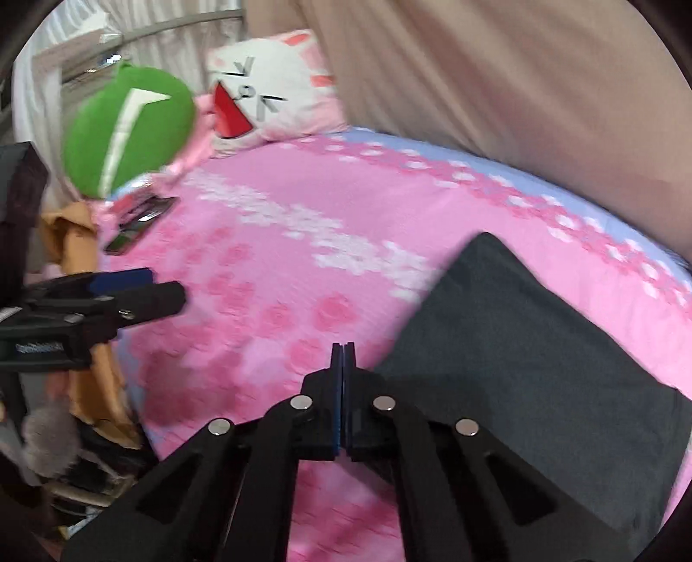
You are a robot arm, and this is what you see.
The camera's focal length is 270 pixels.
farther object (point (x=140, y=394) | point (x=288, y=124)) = Point (x=288, y=124).
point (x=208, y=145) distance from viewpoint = 549 mm.
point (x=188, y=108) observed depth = 458 mm.
